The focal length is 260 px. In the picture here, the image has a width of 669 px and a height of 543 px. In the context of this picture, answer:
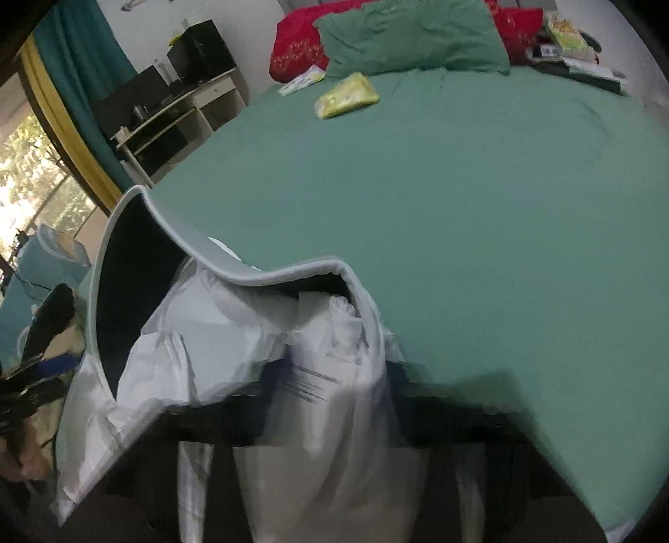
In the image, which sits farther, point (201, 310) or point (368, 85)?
point (368, 85)

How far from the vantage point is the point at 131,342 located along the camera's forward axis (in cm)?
15.2

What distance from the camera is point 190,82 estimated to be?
109.6 centimetres

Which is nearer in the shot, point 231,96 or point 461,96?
point 461,96

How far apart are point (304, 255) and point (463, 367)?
12.1 centimetres

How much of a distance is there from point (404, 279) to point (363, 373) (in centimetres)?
6.2

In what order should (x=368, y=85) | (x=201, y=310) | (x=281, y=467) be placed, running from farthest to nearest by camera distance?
(x=368, y=85)
(x=201, y=310)
(x=281, y=467)

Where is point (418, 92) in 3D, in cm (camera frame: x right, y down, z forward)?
(14.5, -31.0, 33.3)

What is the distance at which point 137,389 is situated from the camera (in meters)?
0.12

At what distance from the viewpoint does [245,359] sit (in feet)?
0.43

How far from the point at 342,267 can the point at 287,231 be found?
0.367ft

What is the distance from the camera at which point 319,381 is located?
0.318 feet

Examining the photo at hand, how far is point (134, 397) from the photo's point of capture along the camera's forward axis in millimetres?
118

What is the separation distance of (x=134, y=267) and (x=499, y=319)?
237 millimetres

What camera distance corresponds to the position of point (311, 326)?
4.43 inches

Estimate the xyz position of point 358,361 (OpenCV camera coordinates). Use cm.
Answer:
(1.0, 3.3, 9.5)

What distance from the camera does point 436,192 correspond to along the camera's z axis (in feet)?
0.55

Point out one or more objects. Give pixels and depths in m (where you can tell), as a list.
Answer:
- window (33,179)
- hood (234,272)
- shelf (167,112): 1.045 m
